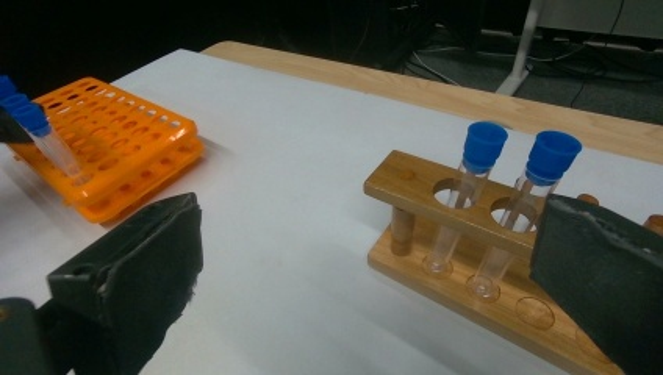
**Tell me the distance between the camera and the wooden rack at pixel (437, 258). (in cm)**
21

**What's the depth to the surface at (393, 235)? (in cm)**
22

**i need the depth for the surface at (437, 55)
(in cm)**
187

**Now find how far the surface at (573, 75) is from the wooden rack at pixel (437, 258). (in cm)**
178

**Can you tell how much farther the camera is from the surface at (573, 75) than from the surface at (593, 192)? (in cm)**
127

**How far is the surface at (549, 138) from me, looking through this camera? (in cm)**
14

**Where along the depth axis is the surface at (590, 114), counting from the camera? (in cm)**
38

**how far the surface at (393, 235) from the surface at (437, 55)
(in cm)**
189

